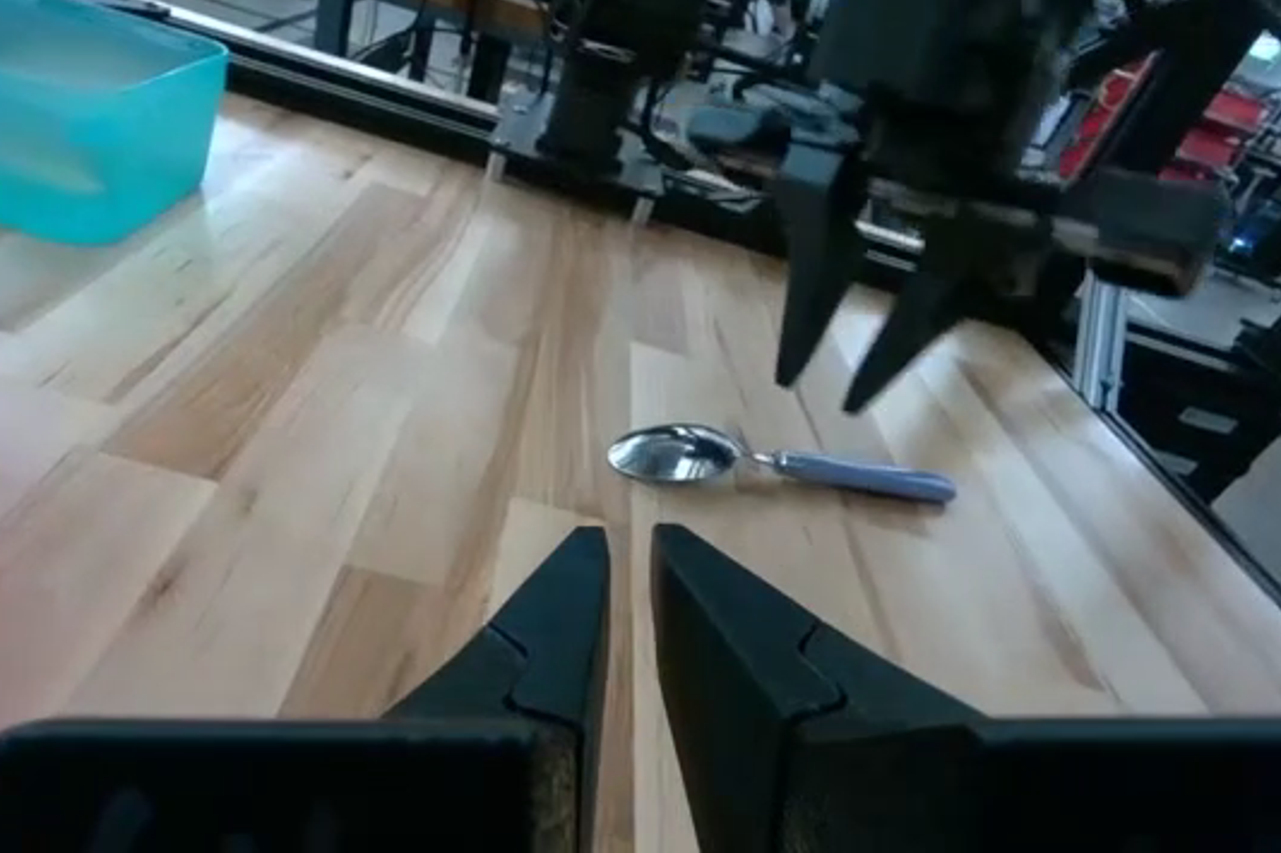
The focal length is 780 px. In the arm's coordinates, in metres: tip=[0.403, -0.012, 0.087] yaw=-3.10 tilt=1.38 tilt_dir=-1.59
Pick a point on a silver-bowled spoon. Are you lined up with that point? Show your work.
Silver-bowled spoon: pixel (674, 452)
Where the gripper would land if lowered straight down: below the image
Offset right in the image ≈ 0.061 m
Offset up in the image ≈ 0.182 m
Image right, in the arm's axes = (cos(yaw), sin(yaw)) = (cos(-3.10), sin(-3.10)) = (-0.999, -0.042)
Image up, in the arm's axes = (-sin(yaw), cos(yaw)) = (0.042, -0.999)
Move = offset right × image right + offset up × image up = 0.061 × (-0.999, -0.042) + 0.182 × (0.042, -0.999) = (-0.053, -0.184) m
Target = tip + move = (0.403, -0.012) + (-0.053, -0.184) = (0.350, -0.196) m
Length of the move = √((-0.053)² + (-0.184)²) = 0.191 m
Lined up (within 0.02 m)? 0.191 ≥ 0.02, so no
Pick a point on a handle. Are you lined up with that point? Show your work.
Handle: pixel (878, 479)
Where the gripper would land if lowered straight down: below the image
Offset right in the image ≈ 0.155 m
Offset up in the image ≈ 0.193 m
Image right, in the arm's axes = (cos(yaw), sin(yaw)) = (cos(-3.10), sin(-3.10)) = (-0.999, -0.042)
Image up, in the arm's axes = (-sin(yaw), cos(yaw)) = (0.042, -0.999)
Move = offset right × image right + offset up × image up = 0.155 × (-0.999, -0.042) + 0.193 × (0.042, -0.999) = (-0.147, -0.199) m
Target = tip + move = (0.403, -0.012) + (-0.147, -0.199) = (0.256, -0.211) m
Length of the move = √((-0.147)² + (-0.199)²) = 0.247 m
Lined up (within 0.02 m)? 0.247 ≥ 0.02, so no
